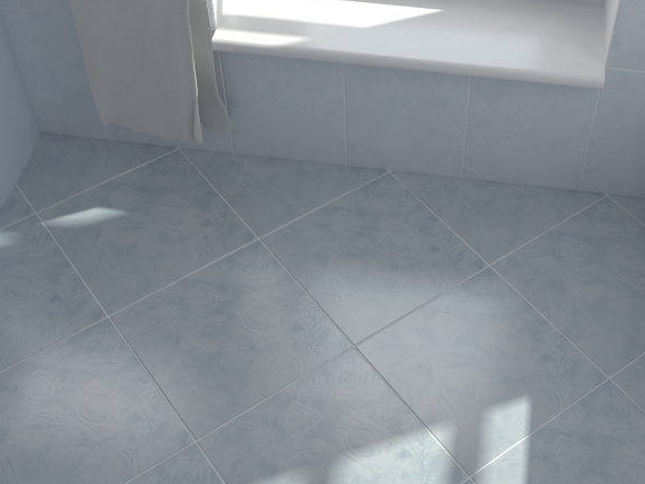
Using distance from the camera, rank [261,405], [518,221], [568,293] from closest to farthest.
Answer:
[261,405] < [568,293] < [518,221]

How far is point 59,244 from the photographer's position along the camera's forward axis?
204cm

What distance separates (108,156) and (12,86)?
24 cm

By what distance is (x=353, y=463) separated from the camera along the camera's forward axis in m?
1.68

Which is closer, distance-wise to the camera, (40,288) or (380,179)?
(40,288)

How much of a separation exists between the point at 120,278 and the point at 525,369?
2.63 feet

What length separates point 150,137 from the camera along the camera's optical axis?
2210mm

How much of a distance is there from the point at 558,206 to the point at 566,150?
12 centimetres

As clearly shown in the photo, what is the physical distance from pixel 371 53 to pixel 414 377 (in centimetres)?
62

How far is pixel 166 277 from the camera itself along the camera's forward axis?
1967 millimetres

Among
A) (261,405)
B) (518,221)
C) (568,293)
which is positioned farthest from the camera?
(518,221)

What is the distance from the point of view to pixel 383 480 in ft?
5.43

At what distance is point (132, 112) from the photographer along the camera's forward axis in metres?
2.07

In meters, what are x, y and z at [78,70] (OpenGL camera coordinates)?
(-0.51, 0.36, -2.10)

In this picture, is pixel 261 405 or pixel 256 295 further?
pixel 256 295

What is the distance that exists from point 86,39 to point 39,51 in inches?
7.2

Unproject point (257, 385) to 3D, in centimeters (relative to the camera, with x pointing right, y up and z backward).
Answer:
(-12, -26, -179)

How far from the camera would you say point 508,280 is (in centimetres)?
193

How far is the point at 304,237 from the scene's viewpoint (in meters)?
2.02

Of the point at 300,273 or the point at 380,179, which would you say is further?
the point at 380,179

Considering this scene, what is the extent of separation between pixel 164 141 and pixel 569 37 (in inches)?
35.8

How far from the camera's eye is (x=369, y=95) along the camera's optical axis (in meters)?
2.00

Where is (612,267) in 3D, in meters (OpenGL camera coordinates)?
(0.58, -0.05, -1.94)
